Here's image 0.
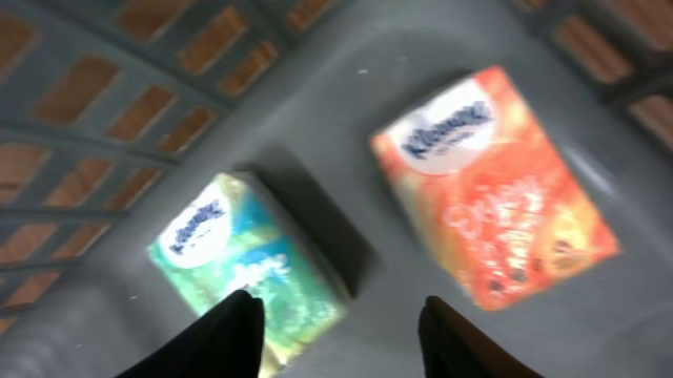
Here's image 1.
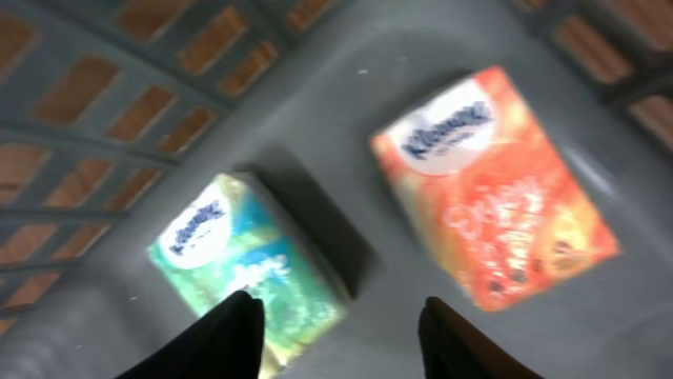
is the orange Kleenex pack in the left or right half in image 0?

Right.

